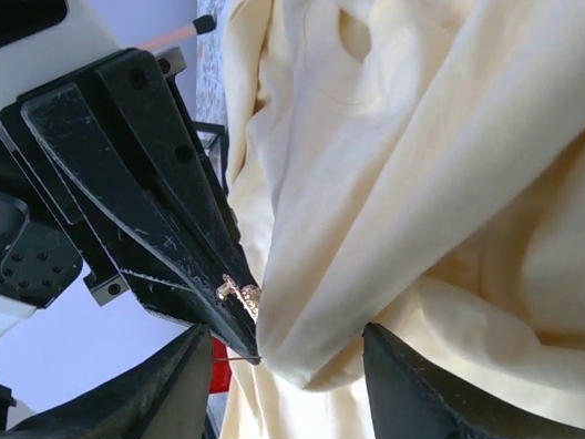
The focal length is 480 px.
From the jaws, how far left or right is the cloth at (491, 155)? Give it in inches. right 2.1 in
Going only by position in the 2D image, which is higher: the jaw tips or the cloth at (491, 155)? the cloth at (491, 155)
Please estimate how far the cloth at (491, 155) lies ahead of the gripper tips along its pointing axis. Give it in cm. 2.1 cm
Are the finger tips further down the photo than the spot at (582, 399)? no
